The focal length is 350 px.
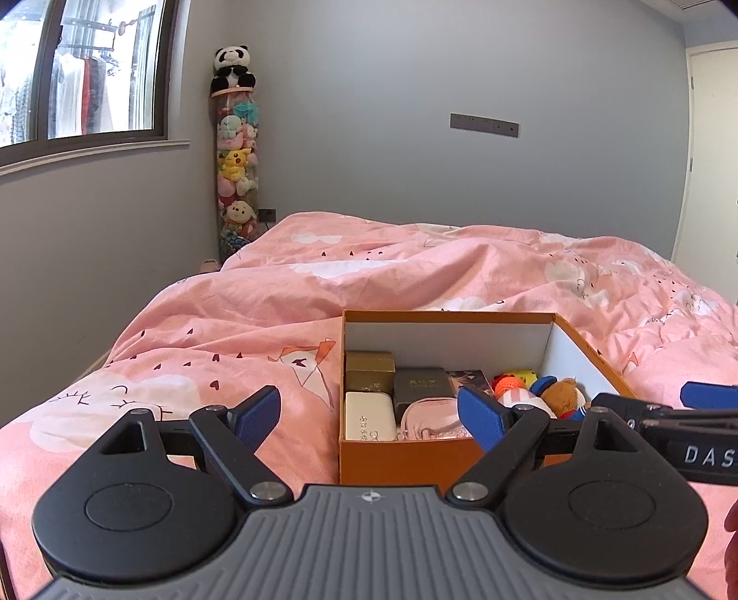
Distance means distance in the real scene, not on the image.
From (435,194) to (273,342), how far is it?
1816 mm

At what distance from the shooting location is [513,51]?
1.575 m

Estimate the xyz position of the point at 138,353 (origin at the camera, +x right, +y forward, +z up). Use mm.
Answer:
(-298, 369, -57)

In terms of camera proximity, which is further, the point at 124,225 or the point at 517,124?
the point at 517,124

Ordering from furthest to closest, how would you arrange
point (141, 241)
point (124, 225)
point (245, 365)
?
1. point (141, 241)
2. point (124, 225)
3. point (245, 365)

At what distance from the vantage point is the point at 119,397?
0.251 meters

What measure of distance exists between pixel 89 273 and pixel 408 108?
1909 mm

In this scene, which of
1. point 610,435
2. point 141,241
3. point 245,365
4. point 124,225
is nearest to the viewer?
point 610,435

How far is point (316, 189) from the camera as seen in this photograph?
2.097 metres

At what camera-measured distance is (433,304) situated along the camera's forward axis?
24.13 inches

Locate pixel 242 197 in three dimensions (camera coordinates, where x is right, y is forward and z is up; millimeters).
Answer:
(-810, 2009, 710)

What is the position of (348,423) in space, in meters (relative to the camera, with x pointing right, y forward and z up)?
(-0.024, 0.363, -0.125)

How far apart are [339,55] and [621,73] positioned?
194.0 cm

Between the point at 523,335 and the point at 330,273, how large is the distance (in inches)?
13.88

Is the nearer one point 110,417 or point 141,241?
point 110,417

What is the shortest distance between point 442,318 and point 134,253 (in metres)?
1.539

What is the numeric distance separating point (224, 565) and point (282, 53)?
2426 millimetres

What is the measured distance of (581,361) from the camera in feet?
1.214

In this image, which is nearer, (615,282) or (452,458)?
(452,458)

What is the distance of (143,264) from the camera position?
142.2 centimetres

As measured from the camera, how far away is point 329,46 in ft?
5.510

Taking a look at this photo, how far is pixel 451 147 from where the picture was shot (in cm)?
189.7

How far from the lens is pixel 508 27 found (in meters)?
1.508
